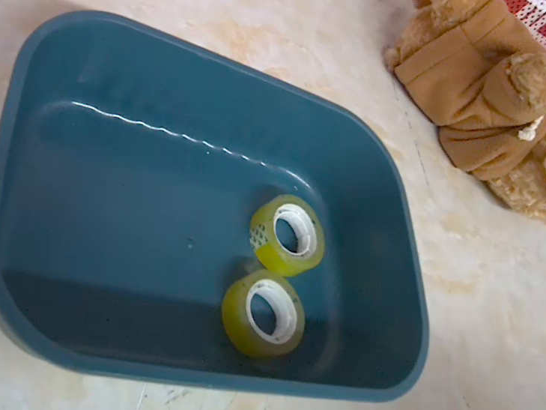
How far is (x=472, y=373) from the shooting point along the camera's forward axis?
431mm

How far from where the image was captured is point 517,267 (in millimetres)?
533

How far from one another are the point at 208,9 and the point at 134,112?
0.134 m

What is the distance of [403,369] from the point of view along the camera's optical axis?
29.6 cm

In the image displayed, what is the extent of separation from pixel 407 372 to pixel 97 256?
0.174 m

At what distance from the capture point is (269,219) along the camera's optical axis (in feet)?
1.066

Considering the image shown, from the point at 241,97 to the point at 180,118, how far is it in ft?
0.134

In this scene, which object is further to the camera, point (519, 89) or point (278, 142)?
point (519, 89)

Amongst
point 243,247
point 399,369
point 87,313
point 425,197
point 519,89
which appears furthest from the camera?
point 425,197

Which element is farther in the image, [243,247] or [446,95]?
[446,95]

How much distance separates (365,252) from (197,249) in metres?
0.114

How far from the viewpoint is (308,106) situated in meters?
0.323

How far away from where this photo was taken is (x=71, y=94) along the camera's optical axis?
0.909ft

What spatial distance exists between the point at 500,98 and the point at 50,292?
0.380 meters

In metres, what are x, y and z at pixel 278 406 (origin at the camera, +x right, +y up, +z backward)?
(0.001, -0.109, -0.307)

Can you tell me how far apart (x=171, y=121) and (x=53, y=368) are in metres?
0.153

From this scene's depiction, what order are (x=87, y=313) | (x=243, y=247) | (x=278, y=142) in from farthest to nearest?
1. (x=278, y=142)
2. (x=243, y=247)
3. (x=87, y=313)

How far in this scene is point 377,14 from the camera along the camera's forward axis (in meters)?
0.550

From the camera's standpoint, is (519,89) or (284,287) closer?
(284,287)

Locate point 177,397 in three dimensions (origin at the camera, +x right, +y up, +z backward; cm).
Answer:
(-5.2, -9.5, -26.9)

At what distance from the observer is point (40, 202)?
0.250 m

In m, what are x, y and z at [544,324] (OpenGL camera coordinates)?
(0.241, -0.100, -0.523)

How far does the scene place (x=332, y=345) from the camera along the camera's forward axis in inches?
13.42
